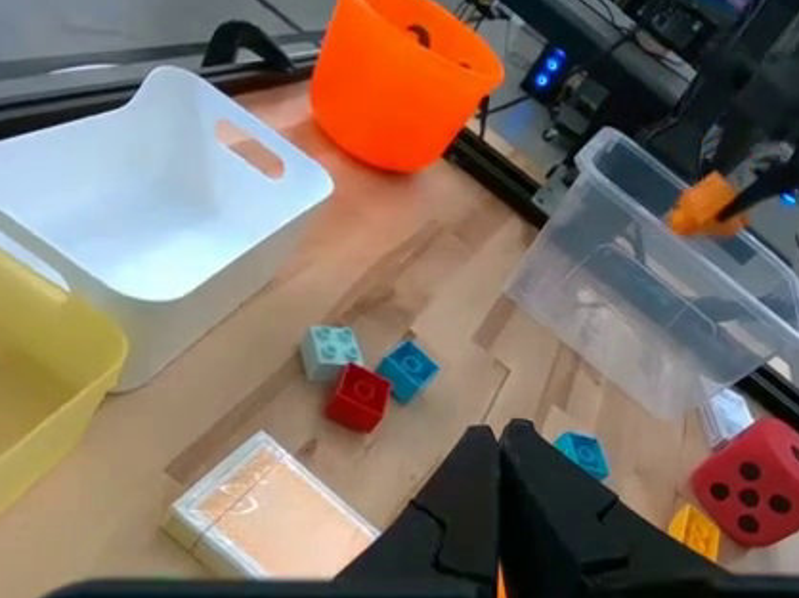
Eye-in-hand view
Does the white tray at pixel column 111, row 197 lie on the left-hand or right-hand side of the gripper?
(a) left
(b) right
a
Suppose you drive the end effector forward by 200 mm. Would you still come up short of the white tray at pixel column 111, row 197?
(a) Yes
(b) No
a
